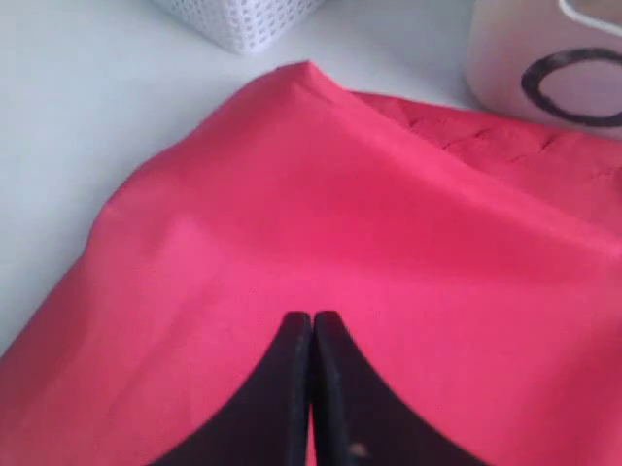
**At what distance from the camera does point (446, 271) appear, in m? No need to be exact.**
0.25

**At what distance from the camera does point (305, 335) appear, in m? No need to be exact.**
0.10

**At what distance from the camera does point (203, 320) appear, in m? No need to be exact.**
0.24

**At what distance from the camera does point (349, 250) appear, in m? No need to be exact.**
0.26

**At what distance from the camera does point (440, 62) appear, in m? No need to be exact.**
0.34

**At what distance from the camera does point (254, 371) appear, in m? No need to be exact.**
0.09

